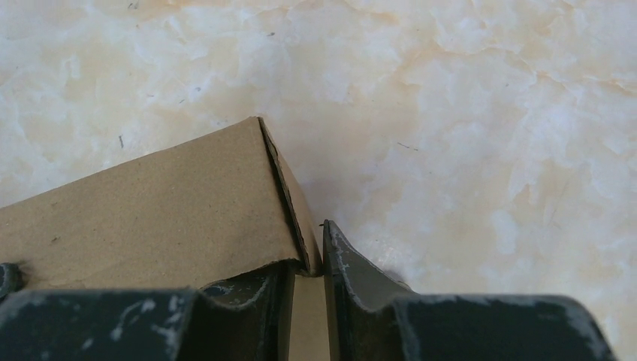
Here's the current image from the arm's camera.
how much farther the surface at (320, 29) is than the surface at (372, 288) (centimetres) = 12
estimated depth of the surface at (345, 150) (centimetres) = 19
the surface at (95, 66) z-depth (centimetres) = 19
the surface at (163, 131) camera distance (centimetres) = 19
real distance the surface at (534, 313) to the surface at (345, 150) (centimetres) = 16
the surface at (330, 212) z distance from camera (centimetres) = 19
